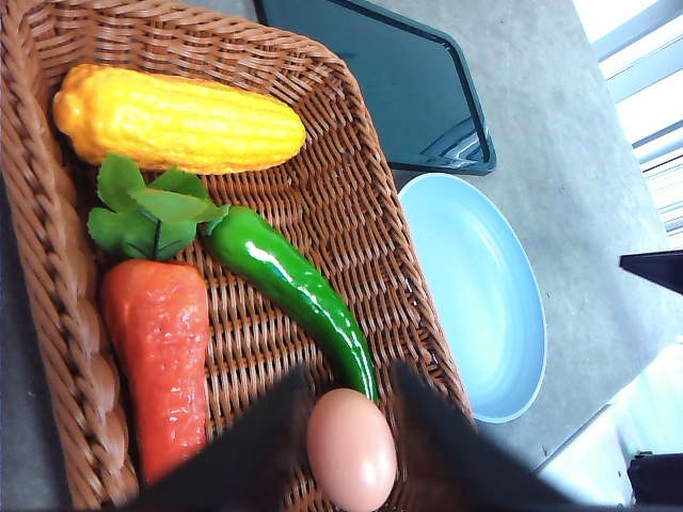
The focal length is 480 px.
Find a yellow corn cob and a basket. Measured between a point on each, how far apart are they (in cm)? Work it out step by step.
Yellow corn cob: pixel (175, 118), depth ≈ 21.8 cm
Basket: pixel (374, 214), depth ≈ 29.4 cm
Gap across the image ≈ 9.9 cm
Depth gap = 29.4 - 21.8 = 7.6 cm
Distance = sqrt(gap across the image^2 + depth gap^2) = sqrt(9.9^2 + 7.6^2) = 12.5 cm
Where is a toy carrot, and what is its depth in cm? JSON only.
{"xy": [160, 356], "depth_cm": 19.6}
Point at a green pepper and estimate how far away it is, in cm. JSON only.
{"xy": [294, 288], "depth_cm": 25.3}
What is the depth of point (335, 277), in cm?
30.2
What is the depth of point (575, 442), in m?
0.455
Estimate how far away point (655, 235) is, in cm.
84.5
